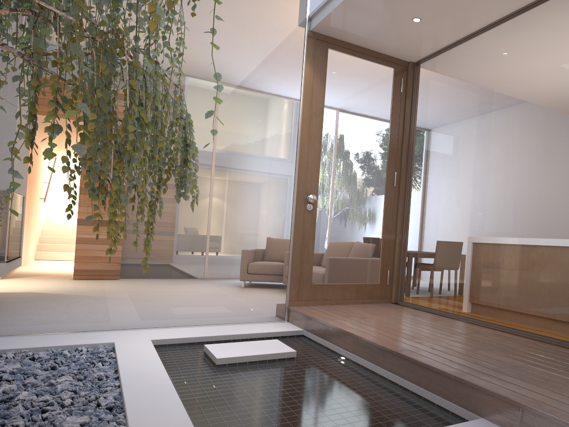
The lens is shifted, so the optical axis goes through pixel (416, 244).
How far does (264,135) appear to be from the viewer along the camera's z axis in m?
3.98

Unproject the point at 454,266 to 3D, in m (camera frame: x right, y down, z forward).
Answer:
(0.34, 0.18, 4.08)

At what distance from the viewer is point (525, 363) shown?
8.36 feet

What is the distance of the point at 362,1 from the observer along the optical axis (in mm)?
3617

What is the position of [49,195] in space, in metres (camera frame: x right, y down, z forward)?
(-2.50, -0.33, 3.18)

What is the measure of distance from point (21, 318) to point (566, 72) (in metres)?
4.01

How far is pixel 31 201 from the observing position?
3.13 meters

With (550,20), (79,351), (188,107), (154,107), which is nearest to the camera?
(154,107)

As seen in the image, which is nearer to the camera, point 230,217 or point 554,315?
point 554,315

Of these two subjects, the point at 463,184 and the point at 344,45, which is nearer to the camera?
the point at 463,184

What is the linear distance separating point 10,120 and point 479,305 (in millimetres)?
3519

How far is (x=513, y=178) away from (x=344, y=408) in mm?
2124

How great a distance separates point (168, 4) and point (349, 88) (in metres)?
3.44

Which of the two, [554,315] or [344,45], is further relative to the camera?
[344,45]

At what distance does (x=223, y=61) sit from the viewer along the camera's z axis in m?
3.77

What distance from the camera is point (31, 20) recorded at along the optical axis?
4.51 feet

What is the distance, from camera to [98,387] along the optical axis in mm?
2325

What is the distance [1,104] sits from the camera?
9.93 ft

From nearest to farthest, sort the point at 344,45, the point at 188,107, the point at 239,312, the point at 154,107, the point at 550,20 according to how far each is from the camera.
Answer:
1. the point at 154,107
2. the point at 550,20
3. the point at 188,107
4. the point at 239,312
5. the point at 344,45

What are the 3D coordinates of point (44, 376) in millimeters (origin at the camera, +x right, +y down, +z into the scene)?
(-1895, 672, 2397)

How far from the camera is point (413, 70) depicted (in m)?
4.75

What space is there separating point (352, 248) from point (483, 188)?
1430mm

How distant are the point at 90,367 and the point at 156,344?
2.04ft
